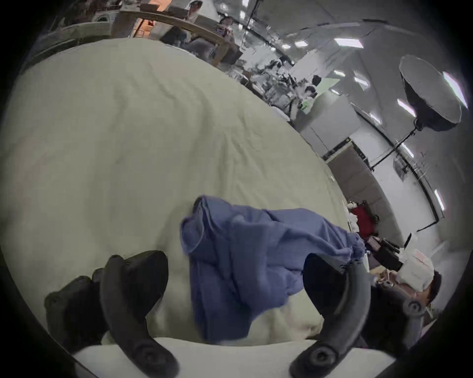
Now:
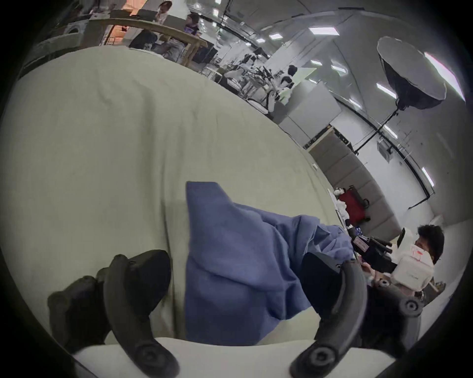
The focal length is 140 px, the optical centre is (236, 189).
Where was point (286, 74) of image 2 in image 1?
[310, 83]
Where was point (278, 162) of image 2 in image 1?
[304, 171]
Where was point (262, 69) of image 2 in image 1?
[287, 76]
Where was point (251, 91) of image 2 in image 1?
[275, 97]
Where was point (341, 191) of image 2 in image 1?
[354, 205]
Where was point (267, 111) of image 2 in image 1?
[289, 118]
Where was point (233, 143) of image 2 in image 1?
[271, 149]
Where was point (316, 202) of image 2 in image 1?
[332, 210]
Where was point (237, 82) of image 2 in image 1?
[260, 86]
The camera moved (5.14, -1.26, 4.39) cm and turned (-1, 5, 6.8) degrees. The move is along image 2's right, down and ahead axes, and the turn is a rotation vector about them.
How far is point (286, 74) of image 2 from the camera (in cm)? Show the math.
In image 1: (310, 83)
Lens distortion: too large to triangulate
Depth by eye ≈ 207.9 cm
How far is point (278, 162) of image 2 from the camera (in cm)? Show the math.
In image 1: (304, 171)
Lens distortion: small
Without the rotation = (304, 171) rotated by (1, -5, -6.8) degrees = (287, 162)
Parallax in x = 287 − 278 = 9 px, too small to triangulate
Depth by eye ≈ 41.9 cm
